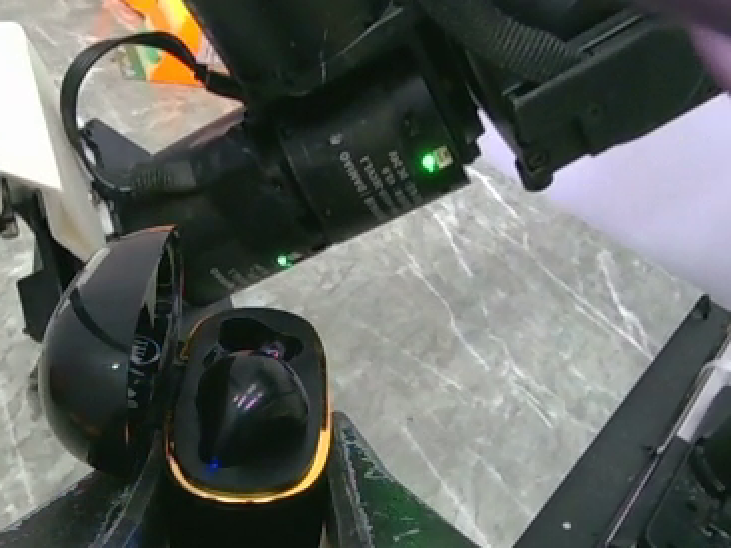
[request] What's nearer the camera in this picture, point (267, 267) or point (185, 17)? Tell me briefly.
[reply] Point (267, 267) is closer.
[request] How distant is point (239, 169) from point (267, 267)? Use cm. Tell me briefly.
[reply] Best guess: 4 cm.
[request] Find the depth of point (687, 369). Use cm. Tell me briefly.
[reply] Somewhere near 60 cm.
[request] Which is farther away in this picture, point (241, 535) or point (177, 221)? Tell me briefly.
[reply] Point (177, 221) is further away.
